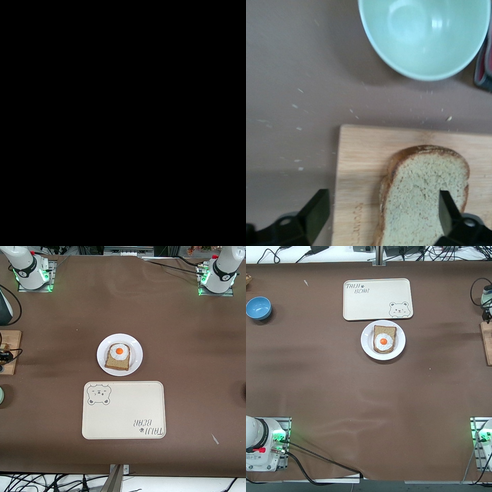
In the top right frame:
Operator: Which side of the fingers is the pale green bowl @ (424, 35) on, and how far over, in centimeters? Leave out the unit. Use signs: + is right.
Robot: 3.9
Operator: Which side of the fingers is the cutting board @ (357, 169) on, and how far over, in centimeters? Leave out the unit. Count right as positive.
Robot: -3.5
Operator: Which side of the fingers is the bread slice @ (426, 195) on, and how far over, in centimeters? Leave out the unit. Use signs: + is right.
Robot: 4.3
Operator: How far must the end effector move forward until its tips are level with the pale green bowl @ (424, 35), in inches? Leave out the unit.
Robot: 2.5
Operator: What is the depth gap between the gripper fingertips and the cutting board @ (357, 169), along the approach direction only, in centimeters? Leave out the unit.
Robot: 5.4
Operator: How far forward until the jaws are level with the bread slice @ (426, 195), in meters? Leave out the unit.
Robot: 0.065
